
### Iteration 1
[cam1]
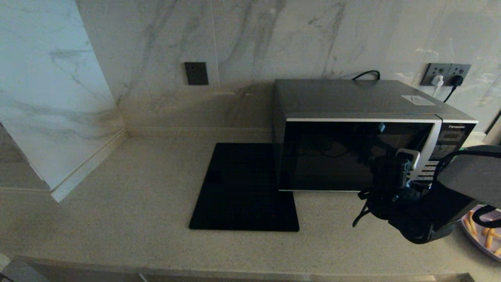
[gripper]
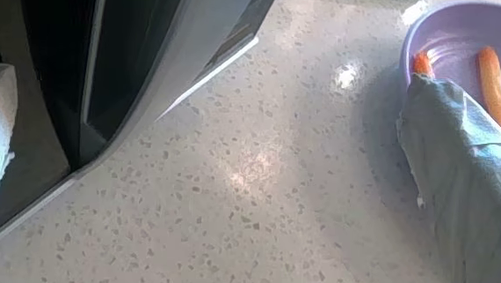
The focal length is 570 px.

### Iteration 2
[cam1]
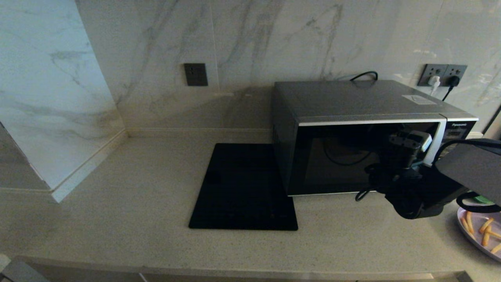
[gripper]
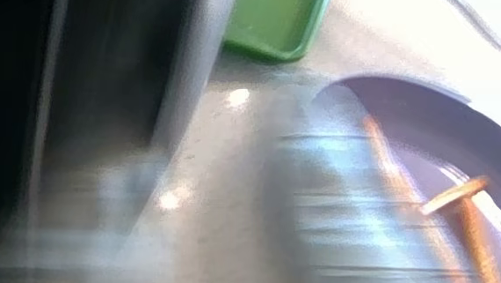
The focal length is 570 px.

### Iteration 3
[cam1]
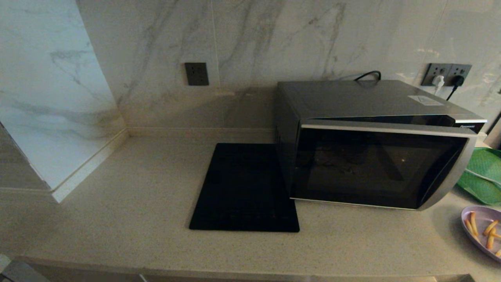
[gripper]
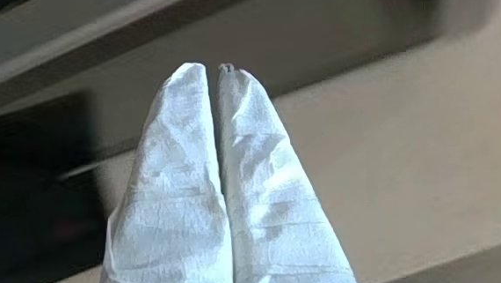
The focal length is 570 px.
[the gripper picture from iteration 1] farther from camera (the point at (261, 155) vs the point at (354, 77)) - The point at (354, 77)
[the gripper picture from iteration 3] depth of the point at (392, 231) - 0.481 meters
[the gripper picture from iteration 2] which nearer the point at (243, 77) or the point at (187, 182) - The point at (187, 182)
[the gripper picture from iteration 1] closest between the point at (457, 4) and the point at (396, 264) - The point at (396, 264)
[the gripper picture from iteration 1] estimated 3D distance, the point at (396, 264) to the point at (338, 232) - 0.030 meters
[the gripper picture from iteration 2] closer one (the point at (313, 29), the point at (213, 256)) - The point at (213, 256)
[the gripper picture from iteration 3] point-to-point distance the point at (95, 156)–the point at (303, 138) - 0.190 meters
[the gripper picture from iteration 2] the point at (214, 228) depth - 0.305 meters
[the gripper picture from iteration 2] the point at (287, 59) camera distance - 0.424 meters
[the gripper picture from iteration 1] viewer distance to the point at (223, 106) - 0.289 meters
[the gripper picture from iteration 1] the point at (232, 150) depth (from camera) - 0.277 meters
